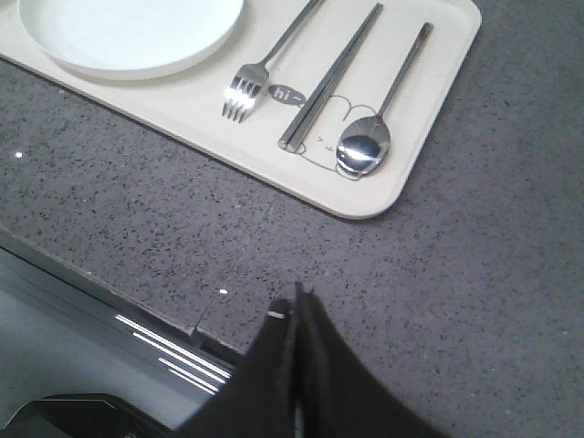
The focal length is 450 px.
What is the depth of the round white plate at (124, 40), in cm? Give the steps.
True size ≈ 14.9 cm
Opposite edges: (35, 40), (224, 40)
Size in pixels = 224 - 35 = 189 px
Depth = focal length × true size / size in pixels = 450 × 14.9 / 189 = 35.5 cm
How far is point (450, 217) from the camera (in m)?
0.313
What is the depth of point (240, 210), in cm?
30.7
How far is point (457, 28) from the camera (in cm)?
40.8
